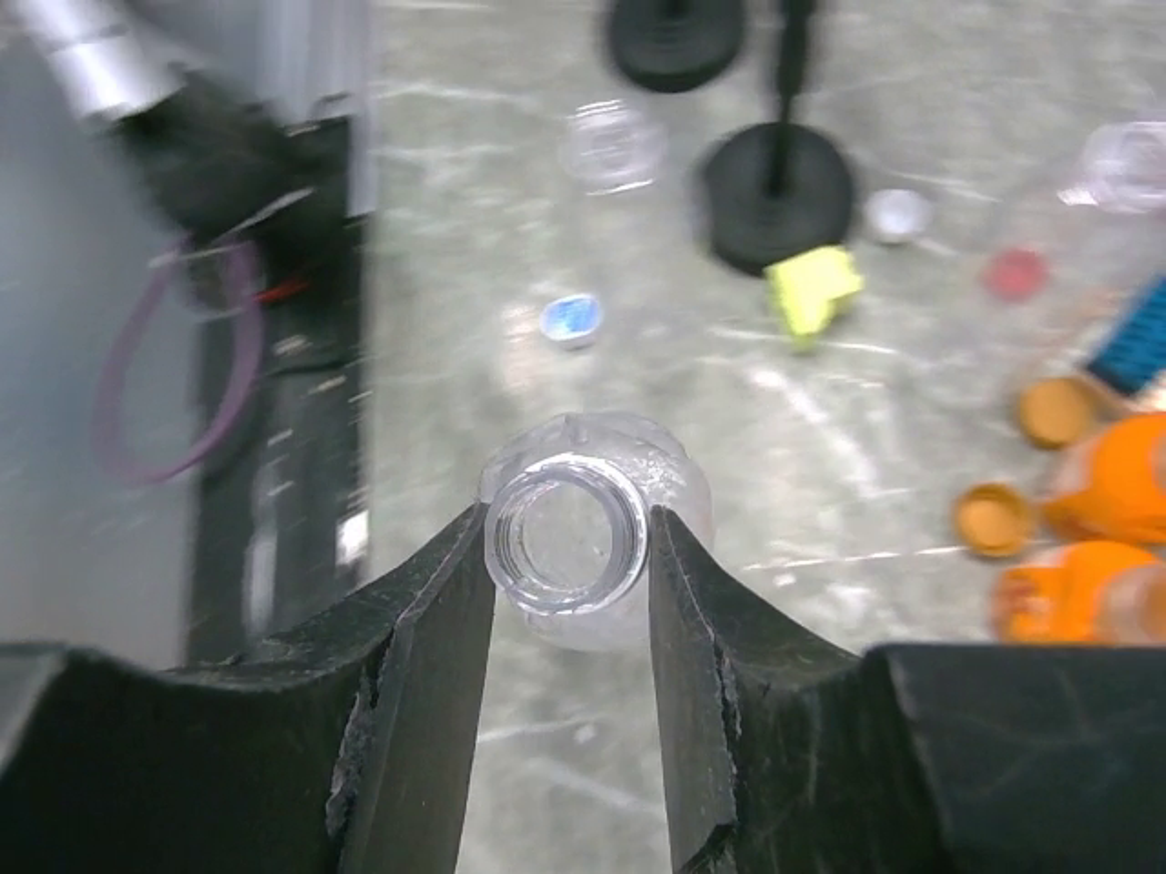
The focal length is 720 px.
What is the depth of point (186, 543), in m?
0.467
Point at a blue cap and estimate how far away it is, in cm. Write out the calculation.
Position in the image: (571, 319)
Edge pixels: (540, 328), (602, 315)
Size in the image = sqrt((602 - 540)**2 + (328 - 315)**2) = 63 px
Physical size ~ 4.2 cm
Distance = focal length * physical size / size in the image = 720 * 4.2 / 63 = 48.0 cm
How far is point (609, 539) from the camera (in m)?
0.142
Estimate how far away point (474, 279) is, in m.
0.491
